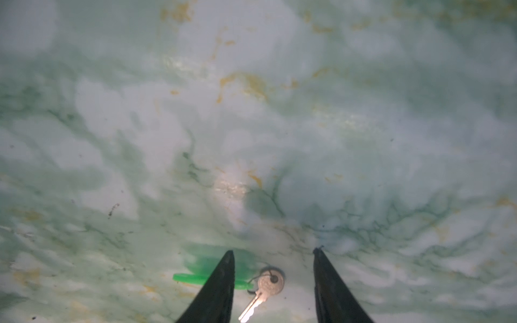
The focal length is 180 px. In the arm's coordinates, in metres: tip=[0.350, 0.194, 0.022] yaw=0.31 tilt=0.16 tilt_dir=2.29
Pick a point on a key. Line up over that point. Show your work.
Key: at (270, 281)
Spot straight below the gripper: (271, 243)
Error right in the picture ≈ -0.001 m
Error up in the picture ≈ -0.030 m
Picture right, in the arm's axes = (cos(yaw), sin(yaw)) = (cos(0.31), sin(0.31)) = (0.952, 0.305)
Picture up, in the arm's axes = (-sin(yaw), cos(yaw)) = (-0.305, 0.952)
Move = error right × picture right + error up × picture up = -0.001 × (0.952, 0.305) + (-0.030) × (-0.305, 0.952) = (0.008, -0.029) m
Target = tip + move = (0.350, 0.194) + (0.008, -0.029) = (0.358, 0.165) m
Length of the move = √(0.008² + (-0.029)²) = 0.030 m
Lined up before moving (within 0.02 m)? 0.030 ≥ 0.02, so no
